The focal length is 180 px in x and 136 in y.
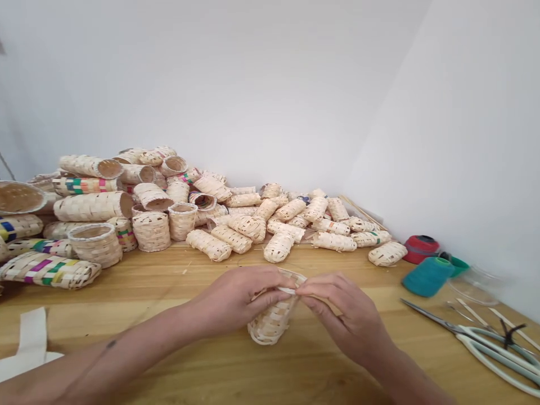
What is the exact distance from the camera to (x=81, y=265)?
277 millimetres

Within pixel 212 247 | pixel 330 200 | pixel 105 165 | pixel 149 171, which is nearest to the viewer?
pixel 212 247

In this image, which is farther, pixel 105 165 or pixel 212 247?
pixel 105 165

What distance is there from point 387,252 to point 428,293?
0.389 ft

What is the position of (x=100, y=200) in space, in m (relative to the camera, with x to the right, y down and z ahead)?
(-0.358, -0.006, 0.357)

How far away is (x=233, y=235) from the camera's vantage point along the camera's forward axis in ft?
1.39

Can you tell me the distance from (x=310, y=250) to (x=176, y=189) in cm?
43.5

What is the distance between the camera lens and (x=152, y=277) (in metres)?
0.32

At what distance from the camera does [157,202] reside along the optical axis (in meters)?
0.45

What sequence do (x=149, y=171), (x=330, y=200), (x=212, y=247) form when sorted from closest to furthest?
(x=212, y=247) < (x=149, y=171) < (x=330, y=200)

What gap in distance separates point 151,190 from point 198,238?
0.605 feet

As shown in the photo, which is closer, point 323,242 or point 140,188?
point 140,188

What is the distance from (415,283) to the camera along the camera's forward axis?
1.247ft

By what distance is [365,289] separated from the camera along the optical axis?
38.1 centimetres

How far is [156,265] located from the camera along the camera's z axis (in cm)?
35.1

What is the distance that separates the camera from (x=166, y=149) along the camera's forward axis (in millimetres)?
532

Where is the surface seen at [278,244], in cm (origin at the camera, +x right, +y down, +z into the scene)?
(2.0, 13.2, 42.1)

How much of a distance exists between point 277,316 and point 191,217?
1.037ft

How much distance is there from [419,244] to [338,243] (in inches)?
8.31

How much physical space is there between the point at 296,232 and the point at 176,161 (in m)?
0.47

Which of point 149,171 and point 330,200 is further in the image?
point 330,200

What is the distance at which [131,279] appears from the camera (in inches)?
12.36

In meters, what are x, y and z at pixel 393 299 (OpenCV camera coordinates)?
(0.243, 0.257, 0.364)
